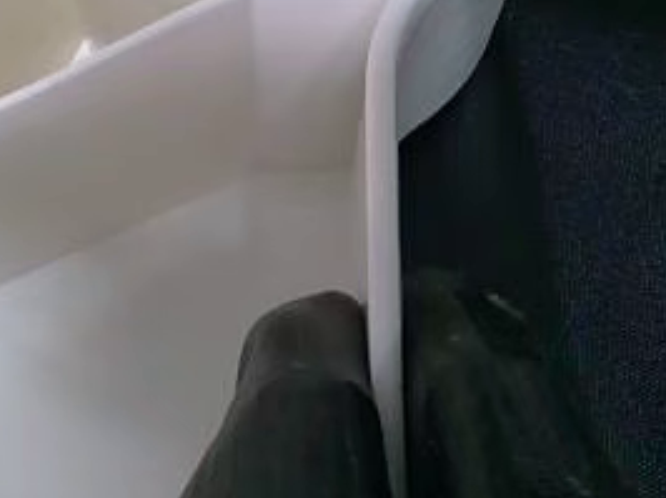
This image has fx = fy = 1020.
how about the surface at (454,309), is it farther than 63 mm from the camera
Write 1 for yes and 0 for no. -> 1
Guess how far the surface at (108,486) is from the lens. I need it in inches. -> The depth is 4.6 in.
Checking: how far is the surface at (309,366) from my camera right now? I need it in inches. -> The depth is 2.9 in.
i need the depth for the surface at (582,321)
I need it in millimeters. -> The surface at (582,321) sits about 132 mm away.
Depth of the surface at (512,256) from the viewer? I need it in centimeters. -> The camera is 13.6 cm from the surface at (512,256).
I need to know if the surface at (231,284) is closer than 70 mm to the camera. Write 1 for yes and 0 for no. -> 0
